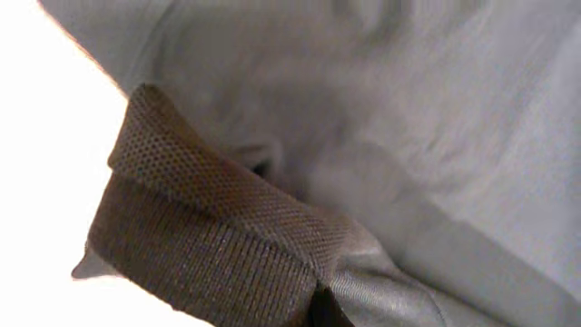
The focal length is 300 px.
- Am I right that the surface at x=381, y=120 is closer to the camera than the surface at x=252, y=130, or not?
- no
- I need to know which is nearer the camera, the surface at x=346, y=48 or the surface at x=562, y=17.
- the surface at x=346, y=48
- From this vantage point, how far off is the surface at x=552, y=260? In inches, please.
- ~9.7 inches
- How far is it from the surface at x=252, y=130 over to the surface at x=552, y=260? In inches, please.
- ~10.8 inches
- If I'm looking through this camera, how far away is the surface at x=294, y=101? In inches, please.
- ~6.3 inches
